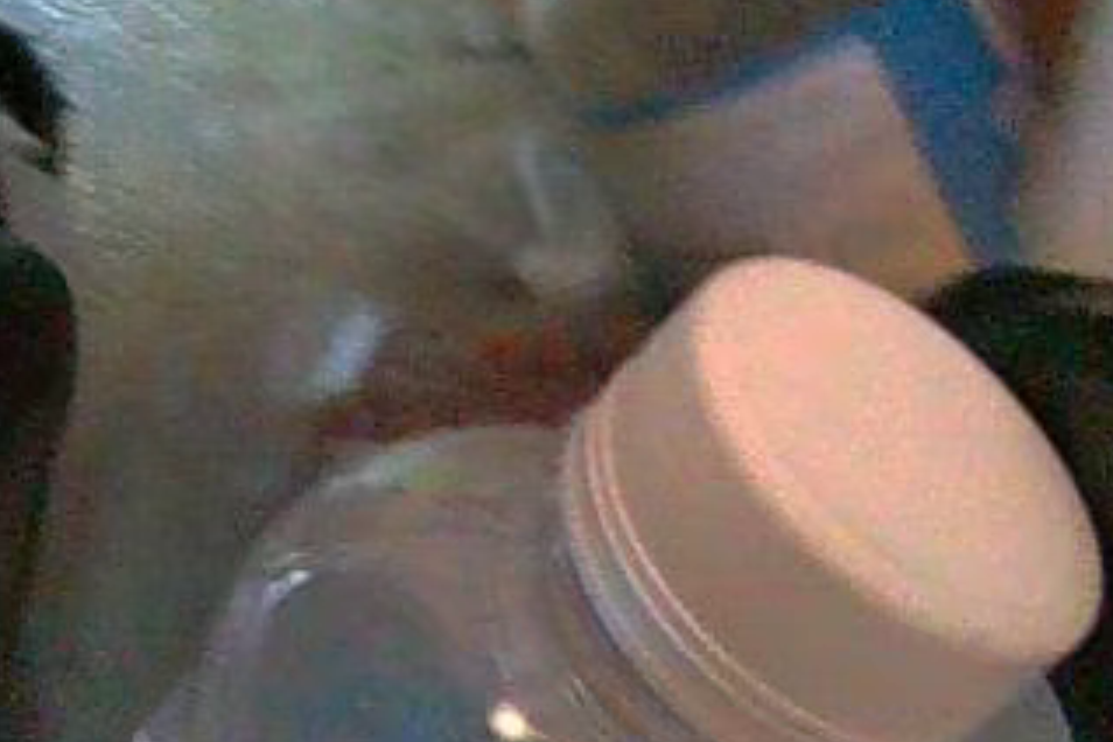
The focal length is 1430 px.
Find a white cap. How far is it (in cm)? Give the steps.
Position in the image: (824, 533)
Edge pixels: (640, 350), (996, 706)
Size in the image = sqrt((996 - 640)^2 + (706 - 350)^2) = 503 px
Actual size ≈ 2.6 cm
Depth = focal length * actual size / size in the image = 1430 * 2.6 / 503 = 7.4 cm
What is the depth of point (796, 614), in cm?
7.4
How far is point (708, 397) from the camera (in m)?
0.08
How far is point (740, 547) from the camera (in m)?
0.07
